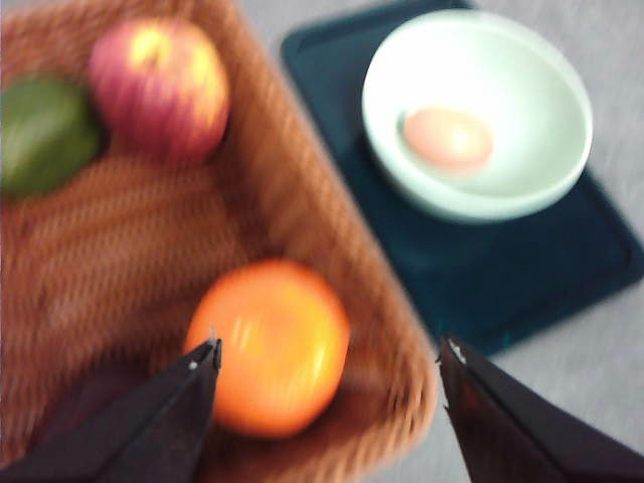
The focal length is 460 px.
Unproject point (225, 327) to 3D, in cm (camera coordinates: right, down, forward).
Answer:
(-4.8, 3.9, 20.3)

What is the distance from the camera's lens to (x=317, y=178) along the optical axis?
24.1 centimetres

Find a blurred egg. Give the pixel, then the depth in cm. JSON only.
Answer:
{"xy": [447, 138], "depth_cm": 31.4}

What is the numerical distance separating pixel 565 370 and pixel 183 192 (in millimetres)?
260

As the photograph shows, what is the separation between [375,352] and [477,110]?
0.21 metres

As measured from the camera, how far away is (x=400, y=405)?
8.04 inches

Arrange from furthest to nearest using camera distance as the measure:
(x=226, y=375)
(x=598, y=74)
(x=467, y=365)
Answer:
(x=598, y=74) → (x=226, y=375) → (x=467, y=365)

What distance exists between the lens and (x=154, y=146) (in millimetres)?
254

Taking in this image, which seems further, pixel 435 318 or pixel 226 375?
pixel 435 318

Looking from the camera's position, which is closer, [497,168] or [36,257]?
[36,257]

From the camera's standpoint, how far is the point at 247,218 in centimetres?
28.4

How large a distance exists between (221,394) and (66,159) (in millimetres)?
157

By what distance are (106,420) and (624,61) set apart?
1.468 feet

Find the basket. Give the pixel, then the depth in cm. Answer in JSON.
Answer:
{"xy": [293, 191], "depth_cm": 25.4}

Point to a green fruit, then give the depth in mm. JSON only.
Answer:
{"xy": [39, 136], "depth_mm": 236}

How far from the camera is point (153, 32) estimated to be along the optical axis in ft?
0.79

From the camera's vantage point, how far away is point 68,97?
24.6 centimetres

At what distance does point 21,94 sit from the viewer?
234mm

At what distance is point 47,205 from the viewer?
27.1cm

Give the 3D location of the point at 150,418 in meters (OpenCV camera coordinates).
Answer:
(-0.034, 0.033, 0.086)
